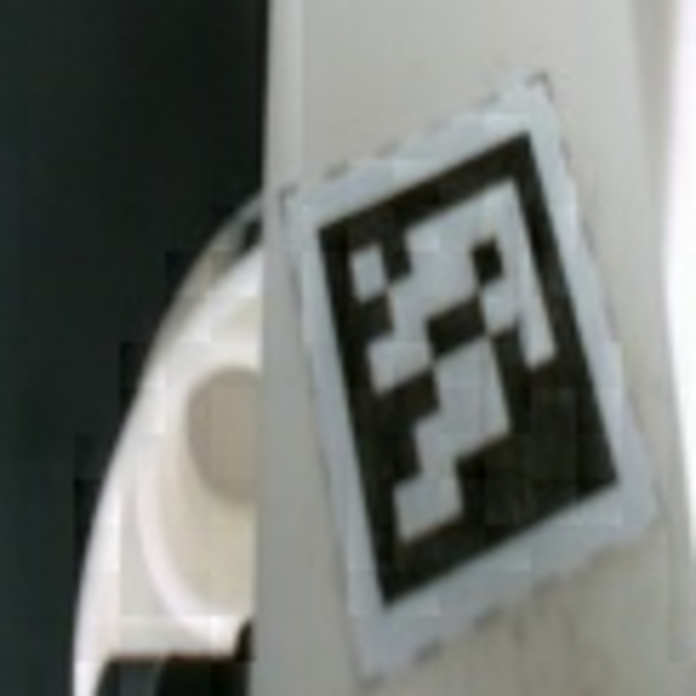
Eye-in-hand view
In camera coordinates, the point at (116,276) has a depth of 18.0 centimetres.
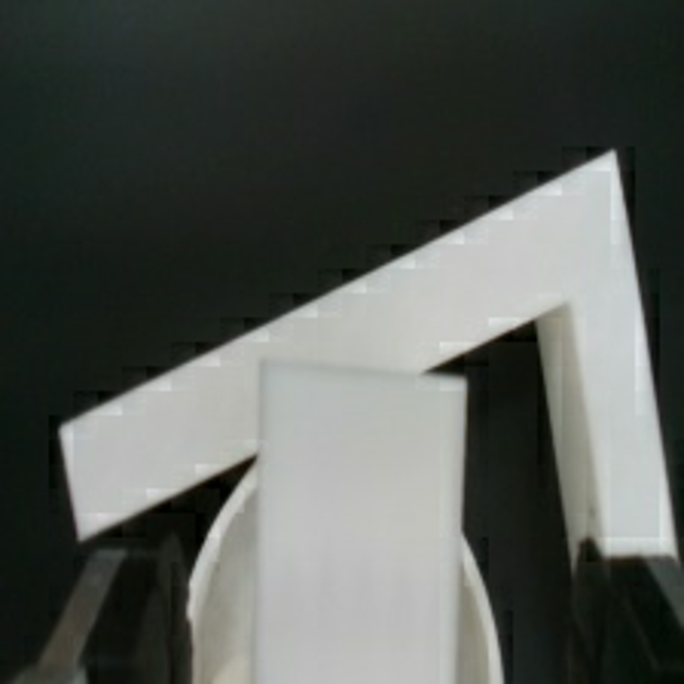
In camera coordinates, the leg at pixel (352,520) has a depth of 8.4 centimetres.
